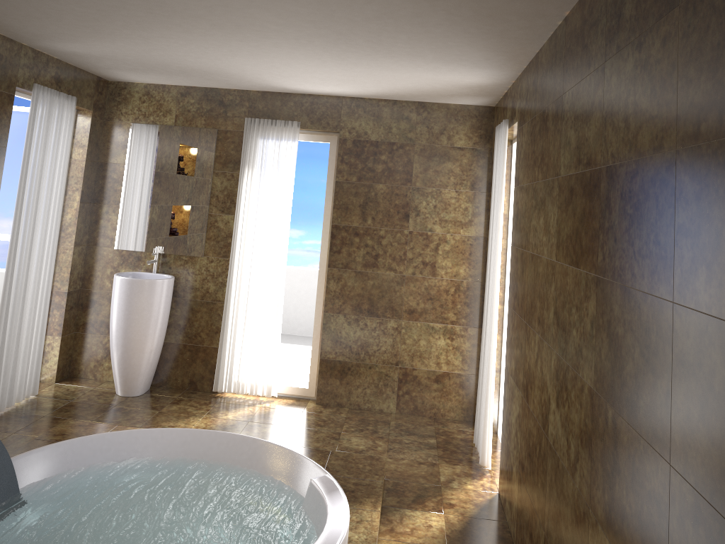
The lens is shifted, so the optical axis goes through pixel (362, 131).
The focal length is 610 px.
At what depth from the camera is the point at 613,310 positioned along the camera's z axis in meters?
1.82

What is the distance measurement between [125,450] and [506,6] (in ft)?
10.3

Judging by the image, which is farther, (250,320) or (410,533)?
(250,320)

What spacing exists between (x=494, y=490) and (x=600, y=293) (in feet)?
7.51

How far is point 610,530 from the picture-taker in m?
1.72

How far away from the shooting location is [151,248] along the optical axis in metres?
5.13

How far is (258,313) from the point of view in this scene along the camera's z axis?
496 cm

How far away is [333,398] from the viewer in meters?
4.87

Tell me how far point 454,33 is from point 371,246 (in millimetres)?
2401

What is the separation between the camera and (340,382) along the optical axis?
488cm

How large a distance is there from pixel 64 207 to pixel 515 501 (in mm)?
3972

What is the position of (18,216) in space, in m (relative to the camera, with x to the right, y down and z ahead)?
(-2.35, 0.58, 4.19)

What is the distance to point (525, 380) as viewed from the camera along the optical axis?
3.03m

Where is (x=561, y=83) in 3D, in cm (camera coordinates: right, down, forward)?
(88, -21, 272)

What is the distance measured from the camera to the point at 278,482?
130 inches

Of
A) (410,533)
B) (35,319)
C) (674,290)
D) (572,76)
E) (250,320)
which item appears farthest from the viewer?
(250,320)

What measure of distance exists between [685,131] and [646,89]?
29 centimetres

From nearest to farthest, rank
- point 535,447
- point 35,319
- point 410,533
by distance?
1. point 535,447
2. point 410,533
3. point 35,319

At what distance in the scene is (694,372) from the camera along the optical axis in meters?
1.29

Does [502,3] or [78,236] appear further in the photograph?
[78,236]

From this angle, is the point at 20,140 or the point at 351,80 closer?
the point at 351,80

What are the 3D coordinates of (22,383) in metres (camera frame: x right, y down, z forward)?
(-2.41, 1.79, 4.34)

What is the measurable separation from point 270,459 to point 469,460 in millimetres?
1381
